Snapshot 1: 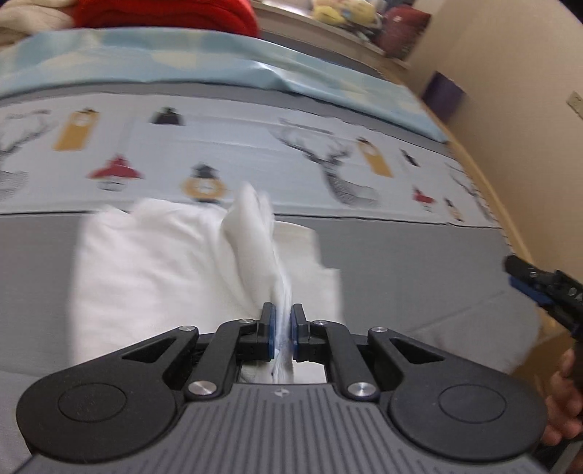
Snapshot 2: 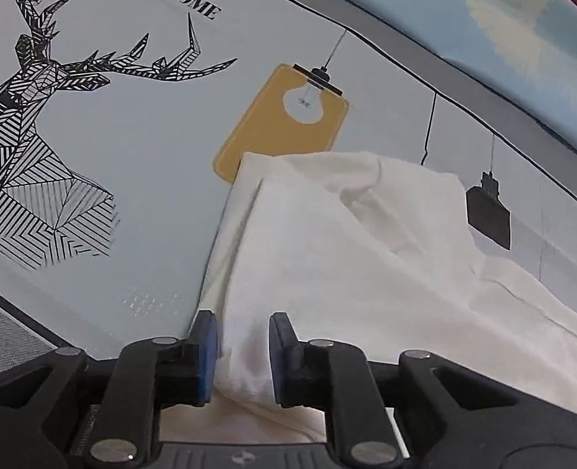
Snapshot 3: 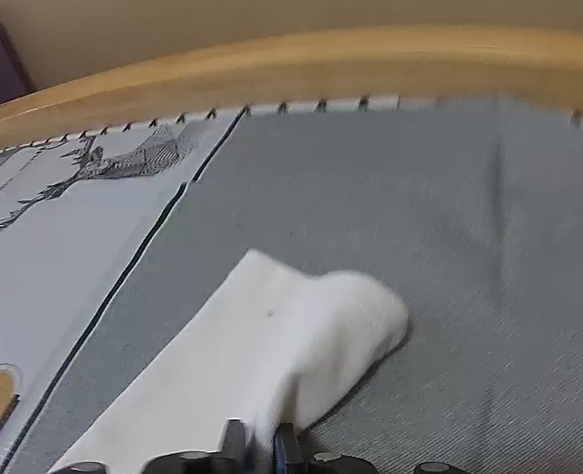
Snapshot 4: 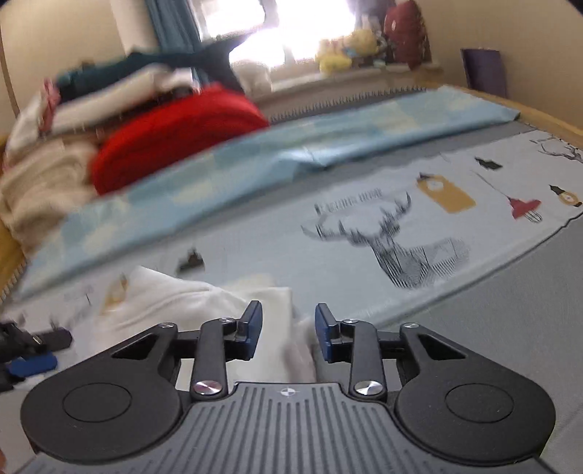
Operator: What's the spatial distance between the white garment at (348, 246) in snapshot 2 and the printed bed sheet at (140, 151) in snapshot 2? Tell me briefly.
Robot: 5 inches or so.
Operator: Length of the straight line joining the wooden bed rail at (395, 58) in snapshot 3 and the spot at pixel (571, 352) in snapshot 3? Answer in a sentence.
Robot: They're about 11 inches apart.
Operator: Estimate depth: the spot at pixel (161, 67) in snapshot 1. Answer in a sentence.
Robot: The spot at pixel (161, 67) in snapshot 1 sits about 19 inches away.
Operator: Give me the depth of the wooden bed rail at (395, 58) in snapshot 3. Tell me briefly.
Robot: Somewhere near 14 inches.
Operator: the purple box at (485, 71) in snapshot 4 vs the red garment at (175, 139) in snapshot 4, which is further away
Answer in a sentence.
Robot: The purple box lies farther out.
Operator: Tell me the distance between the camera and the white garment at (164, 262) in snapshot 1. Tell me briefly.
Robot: 9 inches, roughly.
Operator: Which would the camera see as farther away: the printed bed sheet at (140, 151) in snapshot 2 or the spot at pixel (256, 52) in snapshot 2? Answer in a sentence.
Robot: The spot at pixel (256, 52) in snapshot 2 is further away.
